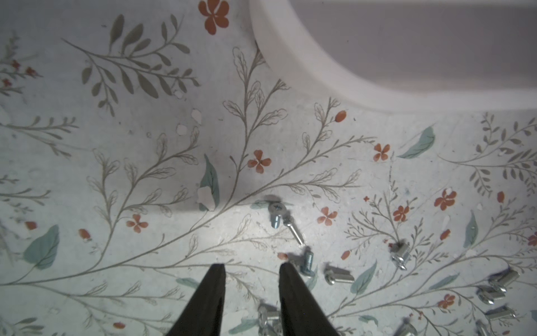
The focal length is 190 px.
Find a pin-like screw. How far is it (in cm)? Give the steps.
Pixel: (401, 254)
Edges: (397, 266), (404, 243)
Apparent size = √((404 − 397)² + (266 − 243)²) = 24 px
Real size ≈ 1.9 cm
Distance from the camera = focal length × real size ÷ apparent size = 190 × 1.9 ÷ 24 = 15.0 cm
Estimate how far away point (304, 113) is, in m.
0.115
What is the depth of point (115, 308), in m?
0.137
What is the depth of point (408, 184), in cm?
13.2
